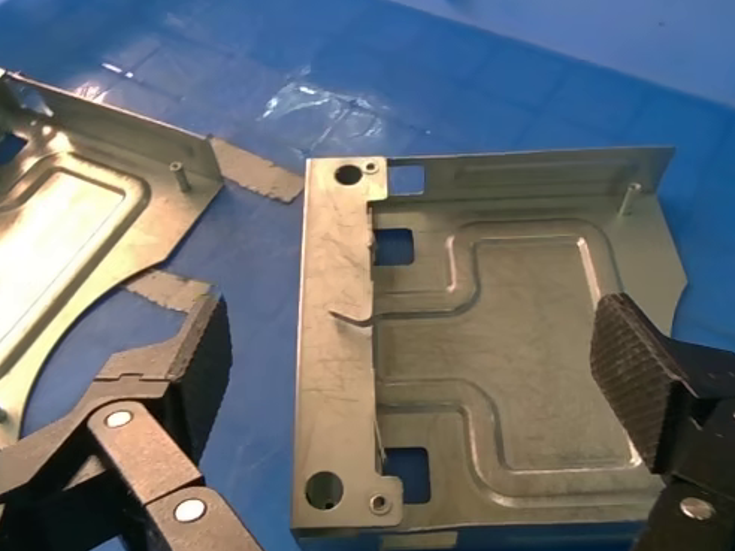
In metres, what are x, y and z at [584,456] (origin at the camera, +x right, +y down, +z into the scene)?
(0.085, 0.071, 0.253)

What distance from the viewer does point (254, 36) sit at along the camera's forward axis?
17.19 inches

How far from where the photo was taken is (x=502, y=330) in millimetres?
291

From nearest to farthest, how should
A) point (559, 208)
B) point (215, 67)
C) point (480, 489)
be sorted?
point (480, 489) < point (559, 208) < point (215, 67)

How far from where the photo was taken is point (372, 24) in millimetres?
437

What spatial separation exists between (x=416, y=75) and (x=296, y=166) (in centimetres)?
10.2

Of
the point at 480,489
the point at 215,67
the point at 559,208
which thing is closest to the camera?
the point at 480,489

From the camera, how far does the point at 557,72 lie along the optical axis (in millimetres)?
403

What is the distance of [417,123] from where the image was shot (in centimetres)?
38.1

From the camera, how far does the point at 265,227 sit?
1.136ft

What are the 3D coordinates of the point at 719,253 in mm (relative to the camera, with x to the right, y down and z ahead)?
(174, -11, 318)

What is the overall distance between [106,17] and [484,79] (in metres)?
0.268

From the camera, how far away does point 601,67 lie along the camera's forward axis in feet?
1.326

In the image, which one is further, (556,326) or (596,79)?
(596,79)

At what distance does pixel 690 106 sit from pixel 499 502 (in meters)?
0.270

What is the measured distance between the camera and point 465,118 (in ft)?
1.251

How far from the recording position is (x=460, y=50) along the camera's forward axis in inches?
16.47

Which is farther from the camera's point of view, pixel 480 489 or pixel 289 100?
pixel 289 100

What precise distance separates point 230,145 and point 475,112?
0.144 meters

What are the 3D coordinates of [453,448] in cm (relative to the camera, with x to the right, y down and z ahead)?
(3.4, 6.9, 25.7)

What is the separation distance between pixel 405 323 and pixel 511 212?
0.279 ft
